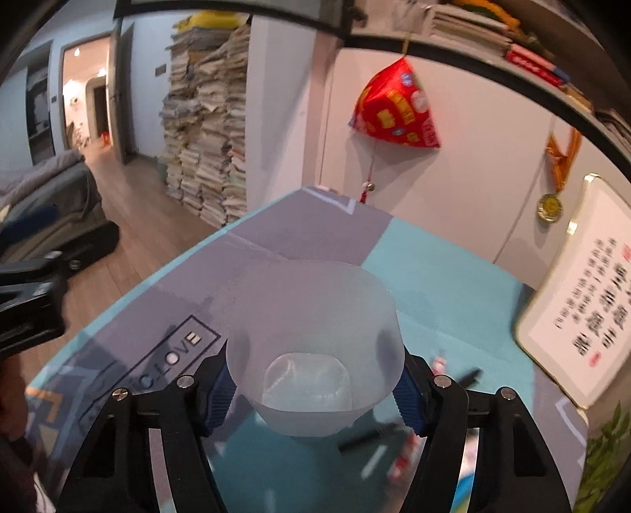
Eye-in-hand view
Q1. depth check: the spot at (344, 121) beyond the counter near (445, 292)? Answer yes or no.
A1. yes

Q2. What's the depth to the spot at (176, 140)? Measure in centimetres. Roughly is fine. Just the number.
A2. 104

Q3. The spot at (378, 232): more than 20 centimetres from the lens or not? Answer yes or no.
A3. yes

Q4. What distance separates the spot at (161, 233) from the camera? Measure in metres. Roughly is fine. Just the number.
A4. 1.12

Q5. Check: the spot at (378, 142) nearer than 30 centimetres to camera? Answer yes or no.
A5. no

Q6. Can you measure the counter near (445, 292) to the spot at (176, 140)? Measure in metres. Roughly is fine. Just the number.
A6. 1.41

